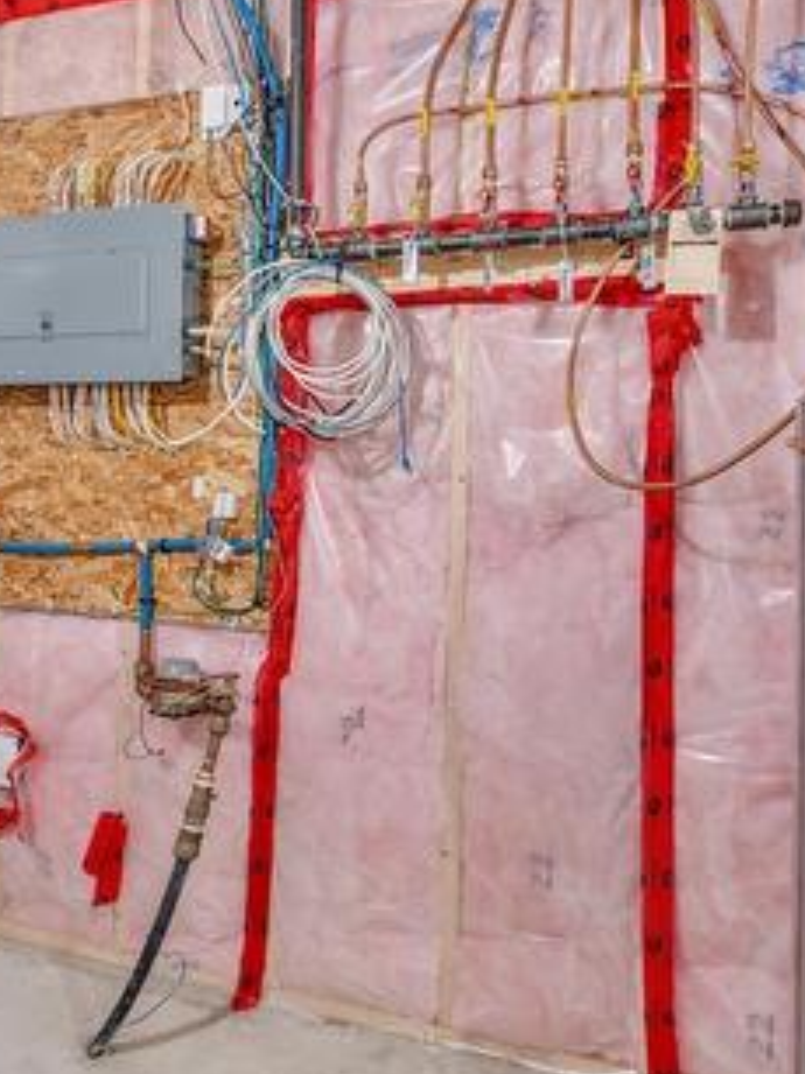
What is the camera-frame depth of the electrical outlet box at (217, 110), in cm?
202.3
